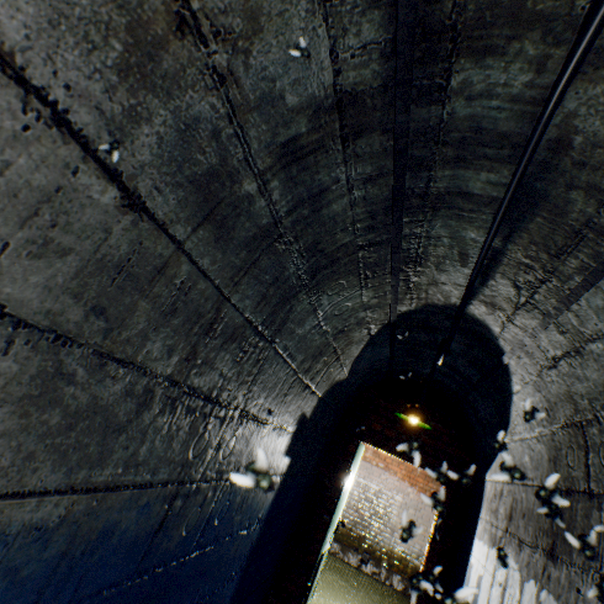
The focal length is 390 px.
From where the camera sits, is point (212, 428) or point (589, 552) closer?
point (589, 552)

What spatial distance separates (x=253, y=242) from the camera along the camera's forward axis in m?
1.42

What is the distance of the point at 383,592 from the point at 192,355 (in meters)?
8.82

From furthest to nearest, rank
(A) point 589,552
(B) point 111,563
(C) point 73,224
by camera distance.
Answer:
(B) point 111,563, (C) point 73,224, (A) point 589,552

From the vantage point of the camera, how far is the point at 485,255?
1.78 meters

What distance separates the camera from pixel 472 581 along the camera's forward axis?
3.52 meters

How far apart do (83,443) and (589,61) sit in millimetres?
1651

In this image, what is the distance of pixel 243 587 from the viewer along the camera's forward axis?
3.31 m

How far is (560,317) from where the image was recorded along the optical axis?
1.89 meters

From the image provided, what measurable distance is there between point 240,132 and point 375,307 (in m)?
1.89

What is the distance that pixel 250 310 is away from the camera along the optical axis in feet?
5.46

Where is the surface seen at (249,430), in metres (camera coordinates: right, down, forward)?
(-0.27, 0.68, 2.22)

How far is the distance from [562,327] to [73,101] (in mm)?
2166

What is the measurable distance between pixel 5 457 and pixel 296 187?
1047mm

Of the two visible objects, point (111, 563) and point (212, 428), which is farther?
point (212, 428)

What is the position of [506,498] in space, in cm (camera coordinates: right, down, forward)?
(167, 159, 325)

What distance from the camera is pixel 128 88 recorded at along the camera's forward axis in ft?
2.54

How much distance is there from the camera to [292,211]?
57.3 inches

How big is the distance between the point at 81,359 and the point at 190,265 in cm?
37

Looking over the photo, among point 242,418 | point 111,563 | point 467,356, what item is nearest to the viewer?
point 111,563

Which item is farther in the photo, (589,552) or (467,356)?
(467,356)

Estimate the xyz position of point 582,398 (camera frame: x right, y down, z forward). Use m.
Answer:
(1.47, 0.50, 2.01)

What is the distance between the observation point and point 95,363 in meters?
1.03
